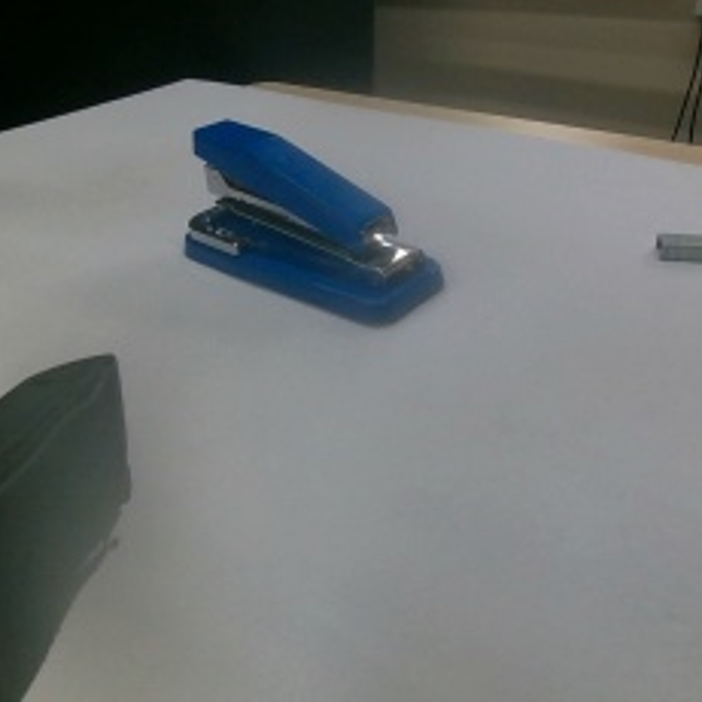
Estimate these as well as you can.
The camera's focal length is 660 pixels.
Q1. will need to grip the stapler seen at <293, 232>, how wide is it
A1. 57 mm

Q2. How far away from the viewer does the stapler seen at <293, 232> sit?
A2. 297 mm

